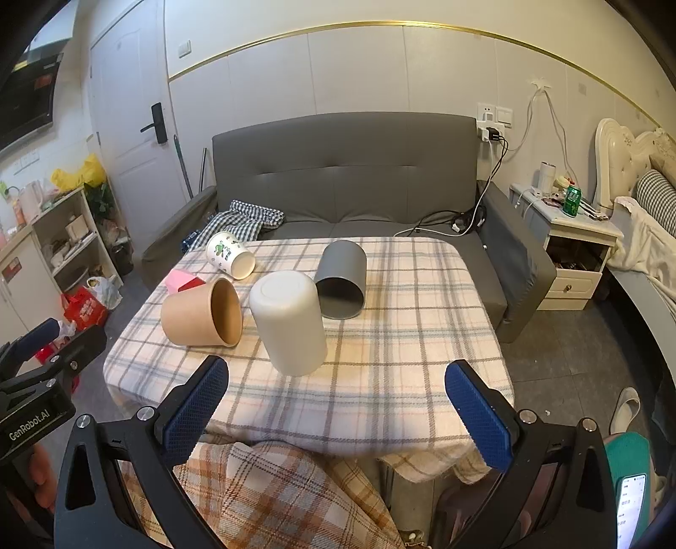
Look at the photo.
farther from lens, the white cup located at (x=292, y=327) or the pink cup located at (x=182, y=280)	the pink cup
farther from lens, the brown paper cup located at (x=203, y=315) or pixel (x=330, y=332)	pixel (x=330, y=332)
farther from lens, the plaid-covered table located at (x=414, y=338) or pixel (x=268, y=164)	pixel (x=268, y=164)
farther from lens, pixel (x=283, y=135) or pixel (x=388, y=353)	pixel (x=283, y=135)
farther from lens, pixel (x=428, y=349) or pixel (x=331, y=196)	pixel (x=331, y=196)
